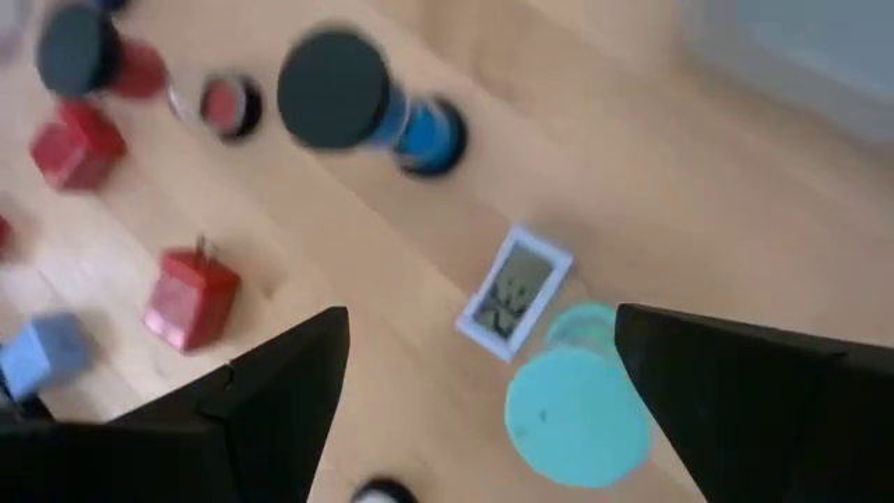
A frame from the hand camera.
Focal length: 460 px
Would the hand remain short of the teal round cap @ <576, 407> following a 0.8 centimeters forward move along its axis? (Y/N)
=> Y.
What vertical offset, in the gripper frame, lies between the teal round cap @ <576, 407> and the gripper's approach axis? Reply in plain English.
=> I'd say 3.9 centimeters down.
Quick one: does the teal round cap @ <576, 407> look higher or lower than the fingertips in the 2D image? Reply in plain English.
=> In the 2D image, the teal round cap @ <576, 407> appears lower than the fingertips.
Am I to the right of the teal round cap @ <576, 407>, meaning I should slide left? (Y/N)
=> N.
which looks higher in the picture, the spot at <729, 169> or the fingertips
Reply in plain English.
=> In the picture, the spot at <729, 169> appears higher than the fingertips.
